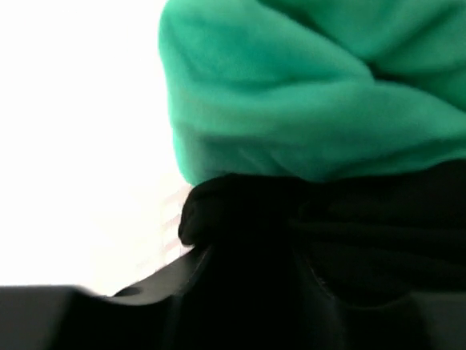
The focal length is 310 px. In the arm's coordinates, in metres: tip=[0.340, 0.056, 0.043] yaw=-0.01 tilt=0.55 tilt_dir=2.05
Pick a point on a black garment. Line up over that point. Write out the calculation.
Black garment: at (381, 238)
Going straight down, the gripper lands at: (254, 233)
Offset right in the image ≈ 0.055 m
Offset up in the image ≈ 0.013 m
Image right, in the arm's axes = (cos(yaw), sin(yaw)) = (cos(-0.01), sin(-0.01)) = (1.000, -0.010)
Image up, in the arm's axes = (-sin(yaw), cos(yaw)) = (0.010, 1.000)
Move = offset right * image right + offset up * image up = 0.055 * (1.000, -0.010) + 0.013 * (0.010, 1.000) = (0.055, 0.012) m
New position = tip + move = (0.340, 0.056) + (0.055, 0.012) = (0.395, 0.068) m
Length of the move = sqrt(0.055^2 + 0.012^2) = 0.056 m
Lined up before moving (within 0.02 m)? 0.056 >= 0.02, so no
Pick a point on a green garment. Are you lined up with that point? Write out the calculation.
Green garment: at (310, 90)
Going straight down, the gripper lands at: (254, 233)
Offset right in the image ≈ 0.024 m
Offset up in the image ≈ 0.066 m
Image right, in the arm's axes = (cos(yaw), sin(yaw)) = (cos(-0.01), sin(-0.01)) = (1.000, -0.010)
Image up, in the arm's axes = (-sin(yaw), cos(yaw)) = (0.010, 1.000)
Move = offset right * image right + offset up * image up = 0.024 * (1.000, -0.010) + 0.066 * (0.010, 1.000) = (0.025, 0.066) m
New position = tip + move = (0.340, 0.056) + (0.025, 0.066) = (0.365, 0.122) m
Length of the move = sqrt(0.025^2 + 0.066^2) = 0.071 m
Lined up (within 0.02 m)? 0.071 >= 0.02, so no
